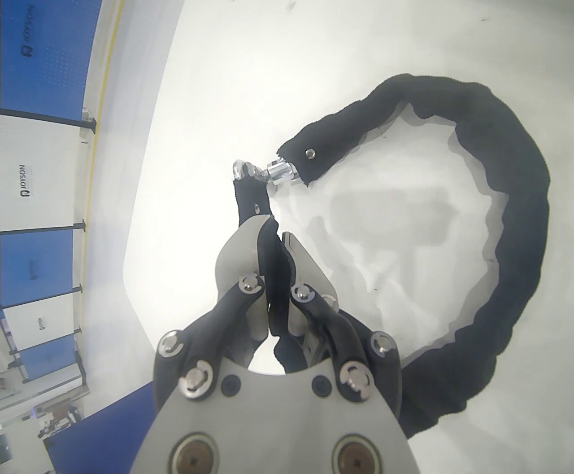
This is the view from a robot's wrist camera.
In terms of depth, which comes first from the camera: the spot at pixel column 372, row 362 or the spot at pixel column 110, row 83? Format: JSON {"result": "spot at pixel column 372, row 362"}
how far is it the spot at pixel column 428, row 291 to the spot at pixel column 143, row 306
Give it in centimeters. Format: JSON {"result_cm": 46.1}
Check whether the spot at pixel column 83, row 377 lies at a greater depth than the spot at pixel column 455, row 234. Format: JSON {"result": true}
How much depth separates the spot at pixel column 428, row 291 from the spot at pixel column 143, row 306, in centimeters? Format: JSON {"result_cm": 27.5}
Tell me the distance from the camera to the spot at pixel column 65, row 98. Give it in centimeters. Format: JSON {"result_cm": 196.1}
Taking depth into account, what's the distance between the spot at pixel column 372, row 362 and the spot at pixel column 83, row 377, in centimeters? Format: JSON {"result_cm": 681.1}
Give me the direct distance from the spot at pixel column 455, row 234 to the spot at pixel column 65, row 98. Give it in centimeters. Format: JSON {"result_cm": 323.8}
